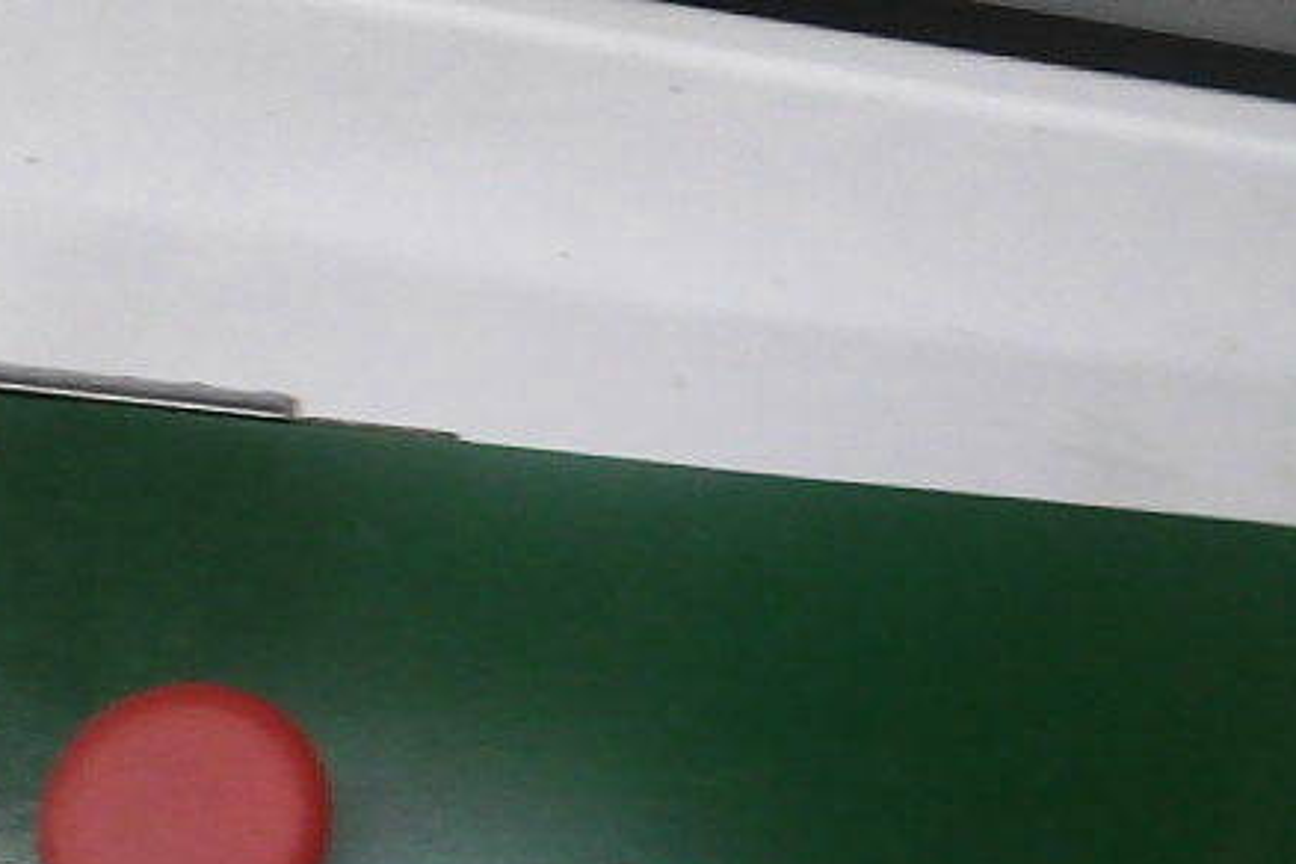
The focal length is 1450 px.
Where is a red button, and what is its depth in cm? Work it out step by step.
Location: (181, 827)
Opposite edges: (39, 824), (326, 824)
Size in the image = 326 - 39 = 287 px
Real size ≈ 4.0 cm
Distance from the camera = focal length × real size / size in the image = 1450 × 4.0 / 287 = 20.2 cm
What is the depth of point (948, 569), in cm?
30.7
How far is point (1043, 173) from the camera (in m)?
0.421
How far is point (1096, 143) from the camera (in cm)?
42.7
